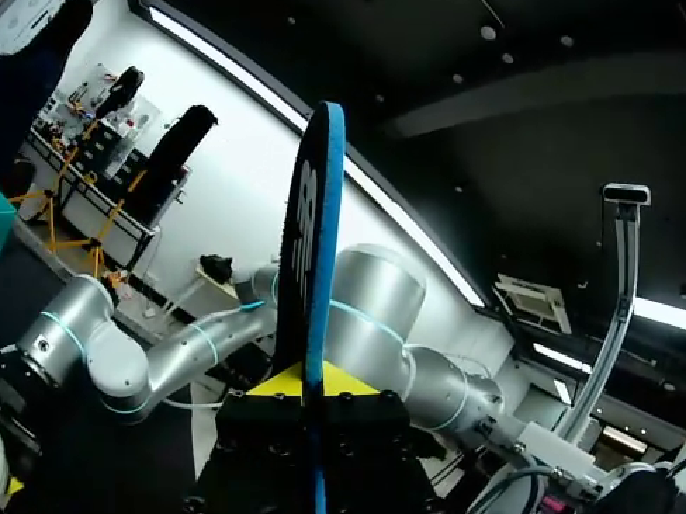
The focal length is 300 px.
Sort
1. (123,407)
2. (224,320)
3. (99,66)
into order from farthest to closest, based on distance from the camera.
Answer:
1. (99,66)
2. (224,320)
3. (123,407)

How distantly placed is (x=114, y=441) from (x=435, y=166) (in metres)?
3.778

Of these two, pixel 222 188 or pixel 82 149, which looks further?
pixel 222 188

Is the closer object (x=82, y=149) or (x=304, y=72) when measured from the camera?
(x=82, y=149)

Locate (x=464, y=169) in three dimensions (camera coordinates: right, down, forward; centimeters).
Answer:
(144.1, -101.1, 317.4)

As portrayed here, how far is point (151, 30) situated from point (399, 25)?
9.314 feet

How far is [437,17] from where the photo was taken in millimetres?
1658

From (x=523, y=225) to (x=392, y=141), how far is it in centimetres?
189.9

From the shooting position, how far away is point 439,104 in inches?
85.48

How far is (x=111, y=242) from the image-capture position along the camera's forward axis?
2.378 meters

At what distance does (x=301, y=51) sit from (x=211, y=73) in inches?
41.17

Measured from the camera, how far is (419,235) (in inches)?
144.87

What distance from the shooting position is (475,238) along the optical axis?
12.846 ft

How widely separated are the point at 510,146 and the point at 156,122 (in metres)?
3.590

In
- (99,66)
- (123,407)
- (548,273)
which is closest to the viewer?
(123,407)

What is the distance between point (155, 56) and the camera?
2284mm

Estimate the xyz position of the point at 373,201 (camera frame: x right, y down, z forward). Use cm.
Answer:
(38.2, -68.8, 365.1)

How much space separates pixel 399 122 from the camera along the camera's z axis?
9.029ft

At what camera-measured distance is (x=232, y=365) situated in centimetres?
214.7

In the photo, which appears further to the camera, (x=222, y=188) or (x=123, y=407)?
(x=222, y=188)

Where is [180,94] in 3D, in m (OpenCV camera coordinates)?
(-1.721, -1.770, 2.514)

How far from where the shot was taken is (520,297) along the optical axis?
3.279 m

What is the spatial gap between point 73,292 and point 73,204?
309.3 centimetres
